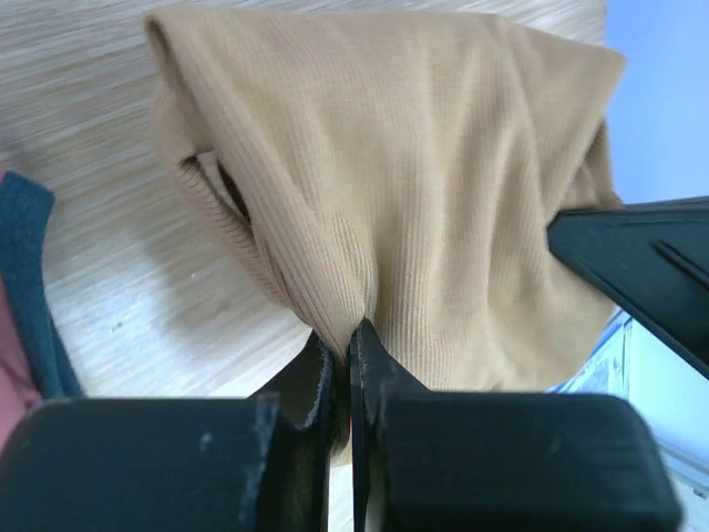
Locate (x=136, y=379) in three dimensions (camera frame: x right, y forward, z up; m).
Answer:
(-0.110, 0.218, -0.056)

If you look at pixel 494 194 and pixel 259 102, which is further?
pixel 494 194

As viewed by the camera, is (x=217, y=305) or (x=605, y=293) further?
(x=217, y=305)

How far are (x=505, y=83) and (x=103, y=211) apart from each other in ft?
0.555

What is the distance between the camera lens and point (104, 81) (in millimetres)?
177

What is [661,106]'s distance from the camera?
0.419 metres

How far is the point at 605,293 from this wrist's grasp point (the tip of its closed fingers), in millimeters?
94

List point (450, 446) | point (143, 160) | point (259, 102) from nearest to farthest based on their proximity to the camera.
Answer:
1. point (450, 446)
2. point (259, 102)
3. point (143, 160)

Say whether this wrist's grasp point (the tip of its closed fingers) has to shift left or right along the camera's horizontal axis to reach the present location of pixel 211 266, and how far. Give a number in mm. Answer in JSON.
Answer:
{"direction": "left", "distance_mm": 71}

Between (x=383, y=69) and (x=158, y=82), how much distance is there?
0.391 ft

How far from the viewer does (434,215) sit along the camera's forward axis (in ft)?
0.429

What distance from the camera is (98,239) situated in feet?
0.626

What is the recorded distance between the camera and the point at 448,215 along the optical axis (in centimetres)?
13.8

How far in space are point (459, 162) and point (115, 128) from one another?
145 millimetres

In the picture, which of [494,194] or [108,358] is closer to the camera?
[494,194]

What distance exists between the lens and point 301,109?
10.6 cm

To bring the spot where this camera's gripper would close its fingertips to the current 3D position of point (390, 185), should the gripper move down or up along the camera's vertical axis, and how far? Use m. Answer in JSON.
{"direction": "up", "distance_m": 0.042}

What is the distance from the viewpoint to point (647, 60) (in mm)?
406

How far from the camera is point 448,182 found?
13.7 cm

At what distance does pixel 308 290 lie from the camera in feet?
0.366

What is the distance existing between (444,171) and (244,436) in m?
0.118

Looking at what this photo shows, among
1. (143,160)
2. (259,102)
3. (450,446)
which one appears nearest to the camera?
(450,446)

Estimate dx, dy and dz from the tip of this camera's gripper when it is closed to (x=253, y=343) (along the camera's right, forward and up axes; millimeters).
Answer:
(-56, 102, -25)

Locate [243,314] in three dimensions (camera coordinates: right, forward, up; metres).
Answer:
(-0.063, 0.242, -0.025)

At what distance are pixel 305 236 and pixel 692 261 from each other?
128mm

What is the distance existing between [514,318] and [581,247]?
1.39 inches

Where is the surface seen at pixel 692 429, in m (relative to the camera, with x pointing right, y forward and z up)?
(0.446, 0.568, -0.213)
